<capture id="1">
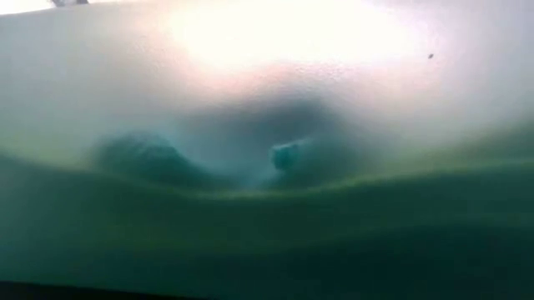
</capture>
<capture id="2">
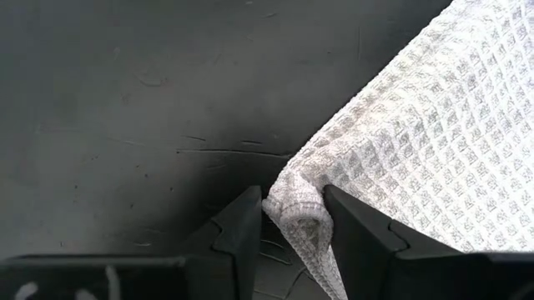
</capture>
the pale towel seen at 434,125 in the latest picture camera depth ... 10.9cm
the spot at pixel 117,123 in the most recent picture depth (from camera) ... 9.7cm
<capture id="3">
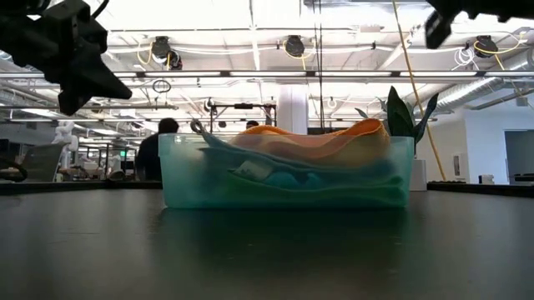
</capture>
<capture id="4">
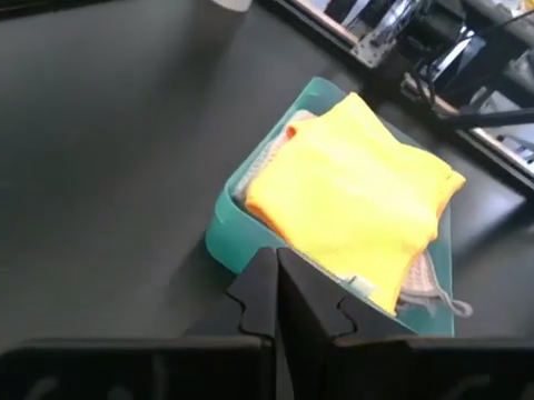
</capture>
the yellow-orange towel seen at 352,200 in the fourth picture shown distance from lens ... 28.8cm
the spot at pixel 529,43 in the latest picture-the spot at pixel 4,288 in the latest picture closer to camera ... the spot at pixel 4,288 in the latest picture
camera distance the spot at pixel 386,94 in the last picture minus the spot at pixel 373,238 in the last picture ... 39.8cm
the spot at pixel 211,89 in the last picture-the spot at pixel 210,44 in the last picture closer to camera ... the spot at pixel 211,89 in the last picture
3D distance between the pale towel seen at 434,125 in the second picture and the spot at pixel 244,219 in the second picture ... 8.7cm
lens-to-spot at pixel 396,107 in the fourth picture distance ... 66.4cm
